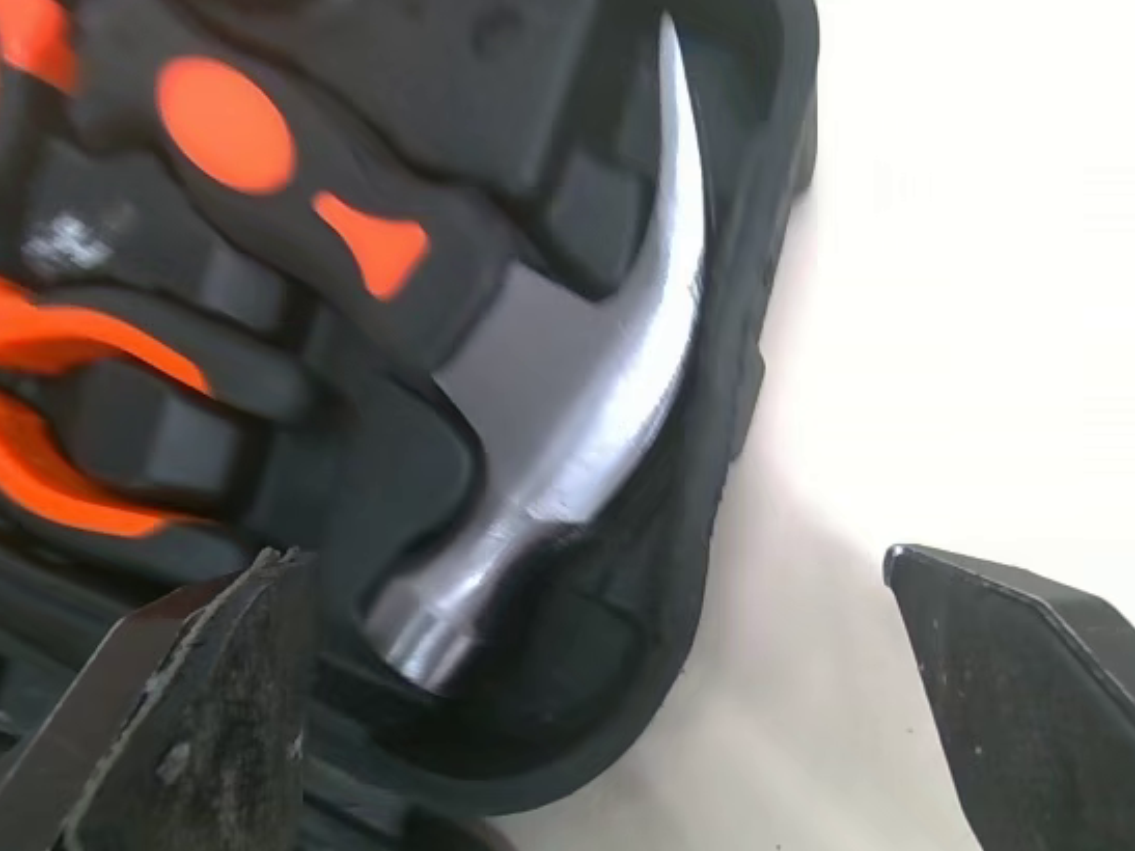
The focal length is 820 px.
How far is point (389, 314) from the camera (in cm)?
13.2
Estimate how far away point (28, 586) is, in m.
0.152
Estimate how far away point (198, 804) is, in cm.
6.4
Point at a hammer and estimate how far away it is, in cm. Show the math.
Position in the image: (552, 443)
Edge pixels: (384, 657), (701, 164)
Span in pixels = √((701 - 384)² + (657 - 164)²) = 586 px
Real span ≈ 8.7 cm
Distance = focal length × real span / span in pixels = 820 × 8.7 / 586 = 12.2 cm
